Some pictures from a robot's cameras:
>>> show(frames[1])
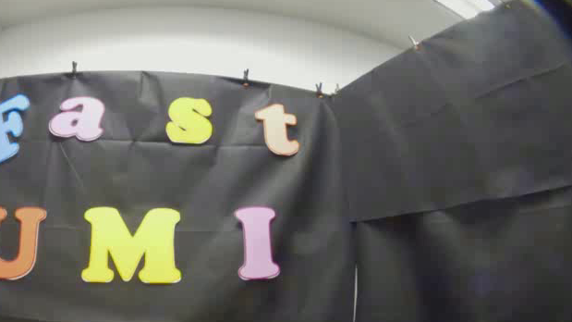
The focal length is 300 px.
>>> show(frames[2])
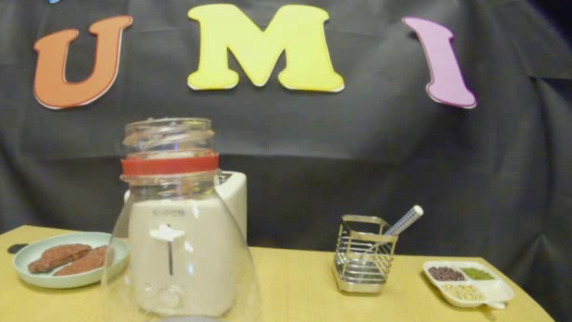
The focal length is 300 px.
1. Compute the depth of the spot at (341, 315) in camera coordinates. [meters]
0.316 meters
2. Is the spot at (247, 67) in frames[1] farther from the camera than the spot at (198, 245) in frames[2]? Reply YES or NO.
YES
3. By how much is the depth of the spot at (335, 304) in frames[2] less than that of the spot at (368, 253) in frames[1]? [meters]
0.792 meters
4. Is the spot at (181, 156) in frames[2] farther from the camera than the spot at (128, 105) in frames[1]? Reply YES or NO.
NO
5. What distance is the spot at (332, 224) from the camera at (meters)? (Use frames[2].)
0.627 meters
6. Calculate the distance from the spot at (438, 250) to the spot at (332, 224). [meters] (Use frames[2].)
0.288 meters
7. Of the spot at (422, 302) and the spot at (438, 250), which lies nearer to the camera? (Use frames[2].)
the spot at (422, 302)
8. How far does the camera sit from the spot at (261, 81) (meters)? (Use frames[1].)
1.501 meters
